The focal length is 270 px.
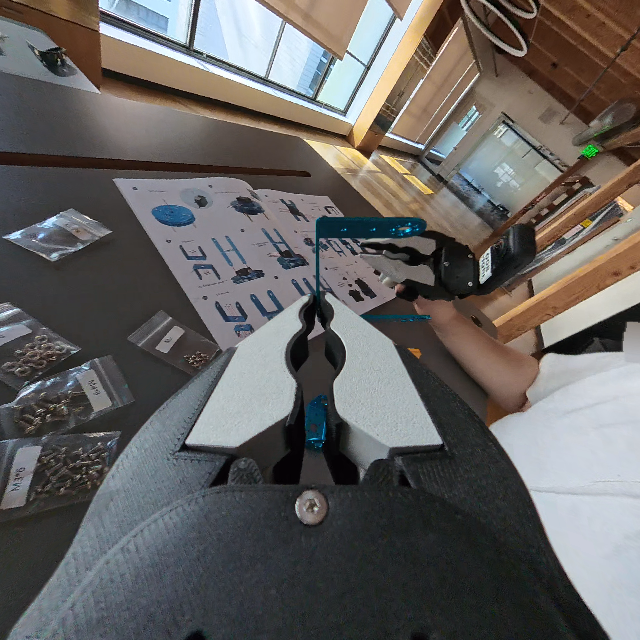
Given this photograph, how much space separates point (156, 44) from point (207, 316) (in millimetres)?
3934

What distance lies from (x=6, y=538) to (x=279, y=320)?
0.606 ft

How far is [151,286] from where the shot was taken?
0.26 metres

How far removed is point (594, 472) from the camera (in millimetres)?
253

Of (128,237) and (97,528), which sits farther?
(128,237)

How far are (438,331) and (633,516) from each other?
0.28 meters

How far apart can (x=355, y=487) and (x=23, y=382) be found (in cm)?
23.3

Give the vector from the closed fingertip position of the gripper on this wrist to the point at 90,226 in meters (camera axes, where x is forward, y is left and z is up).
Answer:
(0.109, 0.223, 0.077)

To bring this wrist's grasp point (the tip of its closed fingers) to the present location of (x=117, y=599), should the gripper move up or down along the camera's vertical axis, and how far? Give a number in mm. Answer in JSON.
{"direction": "down", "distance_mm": 56}

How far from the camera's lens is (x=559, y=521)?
9.71 inches

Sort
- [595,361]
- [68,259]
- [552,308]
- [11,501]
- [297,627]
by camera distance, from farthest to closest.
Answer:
[552,308] → [595,361] → [68,259] → [11,501] → [297,627]

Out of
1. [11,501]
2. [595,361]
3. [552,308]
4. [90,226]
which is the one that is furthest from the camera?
[552,308]

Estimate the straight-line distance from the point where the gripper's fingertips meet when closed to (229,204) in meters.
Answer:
0.30

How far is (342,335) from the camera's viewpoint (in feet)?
0.33

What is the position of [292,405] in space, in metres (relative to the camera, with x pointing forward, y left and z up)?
(0.074, 0.008, -0.024)

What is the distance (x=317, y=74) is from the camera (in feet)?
14.25

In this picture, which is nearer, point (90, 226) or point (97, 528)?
point (97, 528)

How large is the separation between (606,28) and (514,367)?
21.102ft

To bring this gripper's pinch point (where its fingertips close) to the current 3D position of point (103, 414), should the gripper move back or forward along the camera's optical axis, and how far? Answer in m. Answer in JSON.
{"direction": "forward", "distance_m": 0.034}

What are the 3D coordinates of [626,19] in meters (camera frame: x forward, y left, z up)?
(3.321, -3.791, 3.717)

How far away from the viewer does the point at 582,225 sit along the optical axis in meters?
4.58

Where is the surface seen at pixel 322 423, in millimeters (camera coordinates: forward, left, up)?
(269, -2, -103)

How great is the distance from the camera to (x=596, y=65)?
177.82 inches

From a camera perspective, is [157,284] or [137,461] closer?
[137,461]

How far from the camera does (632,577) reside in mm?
195

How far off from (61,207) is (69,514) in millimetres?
270

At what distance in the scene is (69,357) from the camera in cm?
19.5
